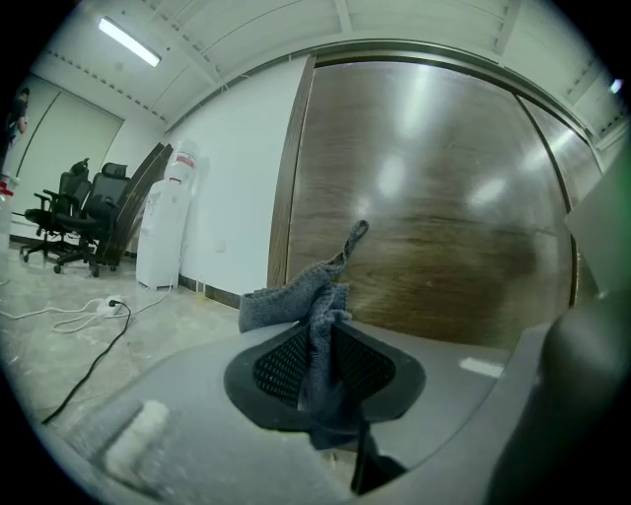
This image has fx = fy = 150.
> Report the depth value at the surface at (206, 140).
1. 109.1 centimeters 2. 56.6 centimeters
1.
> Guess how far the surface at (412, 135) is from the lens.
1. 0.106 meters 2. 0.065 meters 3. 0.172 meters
1.
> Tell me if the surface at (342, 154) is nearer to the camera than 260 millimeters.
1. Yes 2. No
1.
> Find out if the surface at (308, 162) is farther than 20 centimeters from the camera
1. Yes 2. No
2.
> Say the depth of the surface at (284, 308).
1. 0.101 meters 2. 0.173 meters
1.
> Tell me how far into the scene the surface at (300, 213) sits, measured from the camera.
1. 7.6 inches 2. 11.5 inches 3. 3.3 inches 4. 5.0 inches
4.
